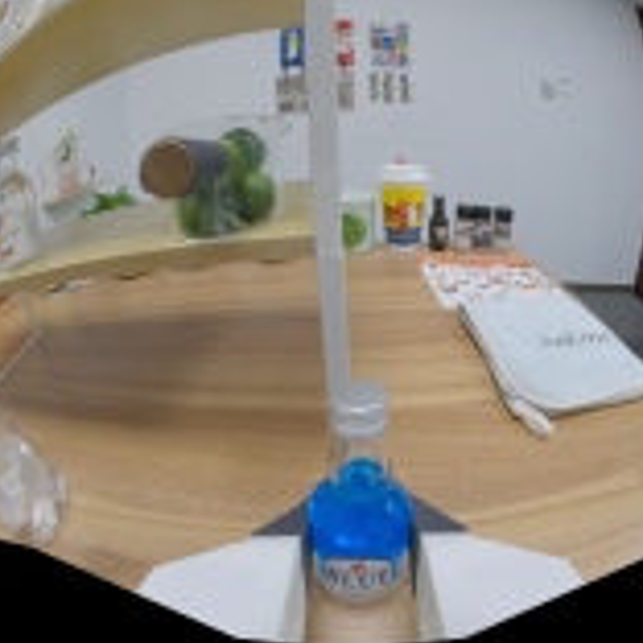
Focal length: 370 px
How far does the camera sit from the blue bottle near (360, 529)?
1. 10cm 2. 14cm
1
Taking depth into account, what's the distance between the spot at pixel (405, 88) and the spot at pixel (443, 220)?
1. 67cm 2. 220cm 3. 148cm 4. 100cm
3
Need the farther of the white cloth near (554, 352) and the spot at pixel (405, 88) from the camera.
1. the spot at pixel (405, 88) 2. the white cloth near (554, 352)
1
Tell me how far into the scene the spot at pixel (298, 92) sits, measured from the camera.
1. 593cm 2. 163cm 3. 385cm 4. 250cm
2
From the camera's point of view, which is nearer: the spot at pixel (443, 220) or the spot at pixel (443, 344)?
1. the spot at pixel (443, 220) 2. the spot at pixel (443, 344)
2
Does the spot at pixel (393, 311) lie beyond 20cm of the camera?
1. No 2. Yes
2
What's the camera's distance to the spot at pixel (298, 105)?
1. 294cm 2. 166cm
2
